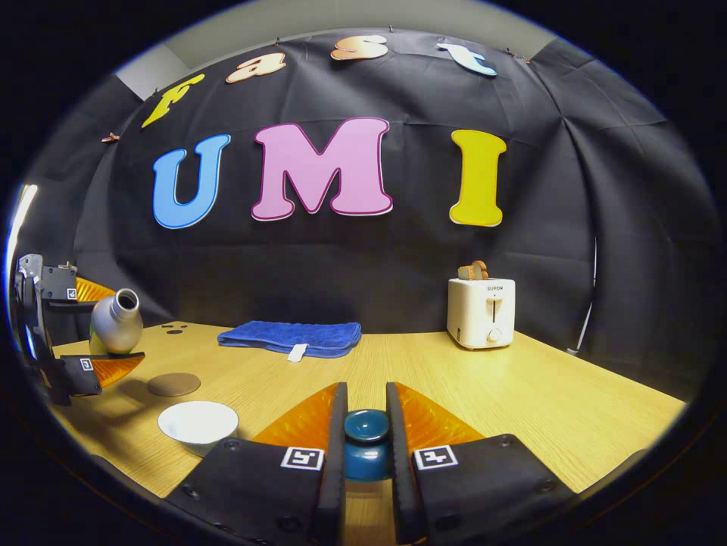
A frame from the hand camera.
depth of the point at x=168, y=207 ... 62.3 cm
depth of the point at x=503, y=372 ... 34.7 cm
depth of the point at x=466, y=248 ... 64.6 cm
